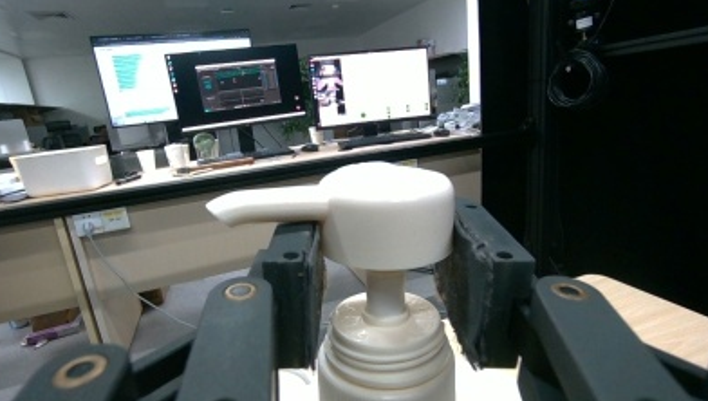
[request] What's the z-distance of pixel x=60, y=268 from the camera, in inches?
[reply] 54 inches
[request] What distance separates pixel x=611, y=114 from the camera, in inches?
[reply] 47 inches
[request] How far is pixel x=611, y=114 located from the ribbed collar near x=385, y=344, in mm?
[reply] 1381 millimetres
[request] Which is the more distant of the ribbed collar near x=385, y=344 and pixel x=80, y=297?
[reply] pixel x=80, y=297
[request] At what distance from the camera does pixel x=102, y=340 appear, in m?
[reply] 1.49 metres
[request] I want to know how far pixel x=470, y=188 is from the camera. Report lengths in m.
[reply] 1.88 metres
